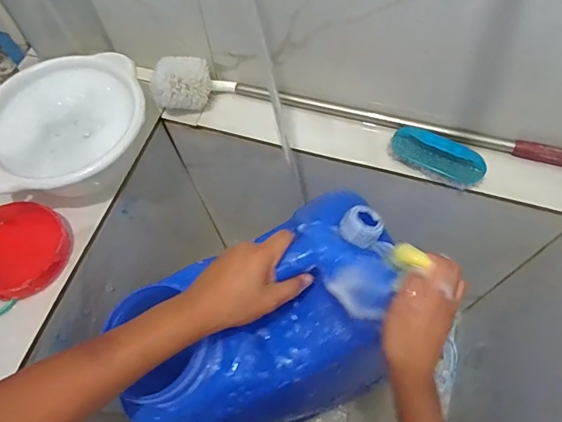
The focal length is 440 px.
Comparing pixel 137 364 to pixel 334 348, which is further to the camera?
pixel 334 348

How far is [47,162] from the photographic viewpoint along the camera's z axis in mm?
556

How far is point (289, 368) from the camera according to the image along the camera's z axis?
0.447m

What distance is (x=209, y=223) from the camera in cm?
83.0

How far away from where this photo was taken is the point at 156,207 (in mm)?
691

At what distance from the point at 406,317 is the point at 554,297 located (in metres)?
0.290

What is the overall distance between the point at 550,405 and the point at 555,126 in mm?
332

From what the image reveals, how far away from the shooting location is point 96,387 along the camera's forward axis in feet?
1.123

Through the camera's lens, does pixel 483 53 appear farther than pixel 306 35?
No

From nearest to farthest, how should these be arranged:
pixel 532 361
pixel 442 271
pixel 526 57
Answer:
pixel 442 271 → pixel 526 57 → pixel 532 361

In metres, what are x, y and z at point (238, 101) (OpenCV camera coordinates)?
(-0.061, -0.160, 0.655)

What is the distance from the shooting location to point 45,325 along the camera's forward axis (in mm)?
518

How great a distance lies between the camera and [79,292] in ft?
1.843

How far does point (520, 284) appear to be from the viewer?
67.5 centimetres

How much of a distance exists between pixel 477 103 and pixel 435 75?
65mm

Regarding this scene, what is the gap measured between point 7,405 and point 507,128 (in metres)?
0.594

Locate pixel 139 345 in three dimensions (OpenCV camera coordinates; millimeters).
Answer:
(-115, 110, 360)

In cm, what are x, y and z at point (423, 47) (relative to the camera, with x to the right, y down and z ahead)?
(16.6, -18.8, 51.5)

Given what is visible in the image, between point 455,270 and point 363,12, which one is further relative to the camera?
point 363,12

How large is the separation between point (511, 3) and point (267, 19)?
0.273 meters

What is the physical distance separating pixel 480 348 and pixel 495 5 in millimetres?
615

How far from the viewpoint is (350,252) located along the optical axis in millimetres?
421

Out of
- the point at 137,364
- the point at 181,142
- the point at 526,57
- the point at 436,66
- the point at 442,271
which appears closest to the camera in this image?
the point at 137,364
